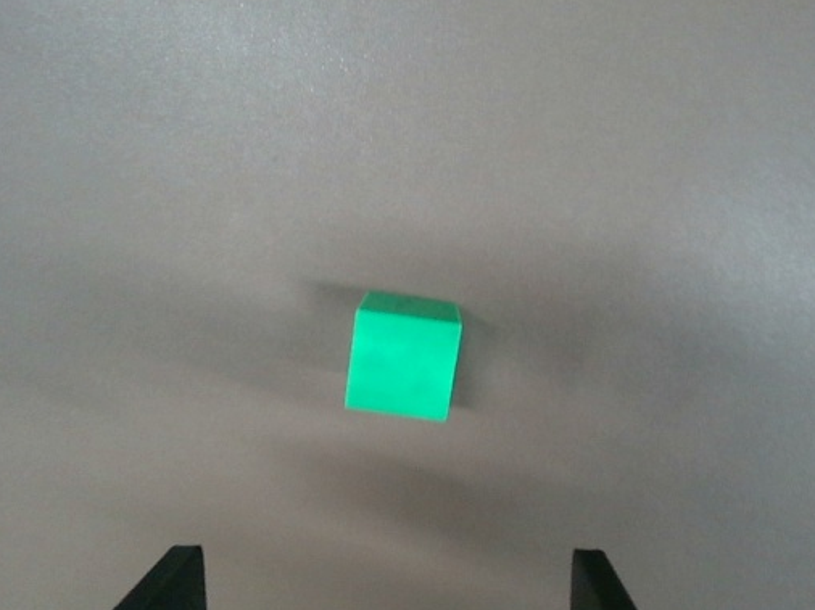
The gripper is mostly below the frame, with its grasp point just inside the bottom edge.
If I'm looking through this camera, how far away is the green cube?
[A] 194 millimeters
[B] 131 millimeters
[A]
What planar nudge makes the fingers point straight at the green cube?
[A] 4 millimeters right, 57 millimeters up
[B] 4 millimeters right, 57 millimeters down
[A]
